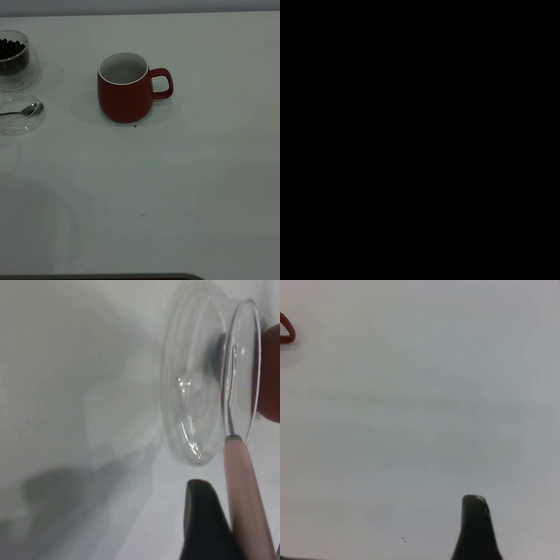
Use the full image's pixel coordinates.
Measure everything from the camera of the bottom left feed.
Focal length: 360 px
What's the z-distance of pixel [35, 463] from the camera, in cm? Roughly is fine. 9 cm
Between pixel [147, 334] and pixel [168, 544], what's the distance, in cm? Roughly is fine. 10 cm
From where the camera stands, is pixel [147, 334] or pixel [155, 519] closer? pixel [147, 334]
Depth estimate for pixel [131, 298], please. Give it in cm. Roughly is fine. 12 cm
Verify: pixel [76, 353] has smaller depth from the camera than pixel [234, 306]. yes
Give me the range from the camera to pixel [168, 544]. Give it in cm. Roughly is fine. 18 cm
